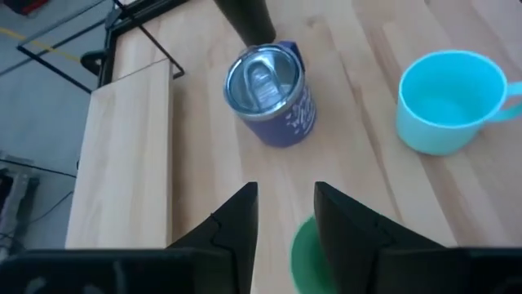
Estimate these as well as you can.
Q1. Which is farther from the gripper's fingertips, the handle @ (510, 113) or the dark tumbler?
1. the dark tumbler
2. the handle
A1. 1. the dark tumbler

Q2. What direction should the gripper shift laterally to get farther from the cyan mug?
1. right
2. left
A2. 2. left

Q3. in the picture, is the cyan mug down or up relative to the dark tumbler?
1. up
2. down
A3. 2. down

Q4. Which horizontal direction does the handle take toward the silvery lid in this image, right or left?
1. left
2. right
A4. 1. left

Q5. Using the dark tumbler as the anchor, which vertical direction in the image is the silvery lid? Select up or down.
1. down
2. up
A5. 1. down

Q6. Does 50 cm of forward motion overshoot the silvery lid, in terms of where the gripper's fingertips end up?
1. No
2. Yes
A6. 2. Yes

